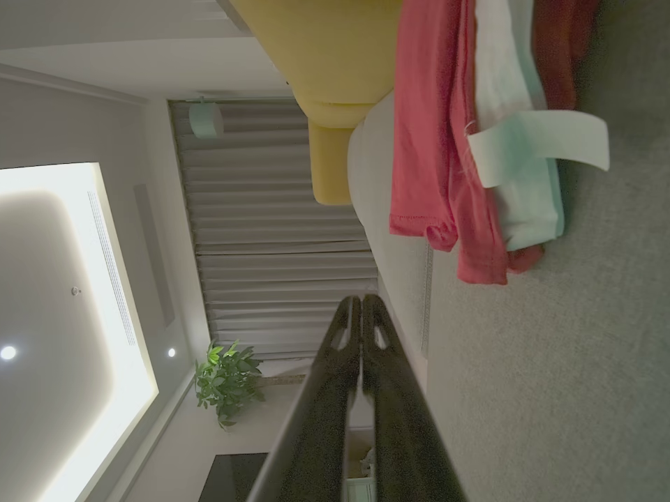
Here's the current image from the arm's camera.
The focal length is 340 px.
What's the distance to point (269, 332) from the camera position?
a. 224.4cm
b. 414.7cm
b
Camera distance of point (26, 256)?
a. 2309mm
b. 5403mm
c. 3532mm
a
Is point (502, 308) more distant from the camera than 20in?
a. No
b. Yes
a
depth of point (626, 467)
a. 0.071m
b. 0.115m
b
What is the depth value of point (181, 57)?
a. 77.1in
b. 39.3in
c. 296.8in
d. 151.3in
a
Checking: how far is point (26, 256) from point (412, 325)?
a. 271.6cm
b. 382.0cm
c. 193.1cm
a
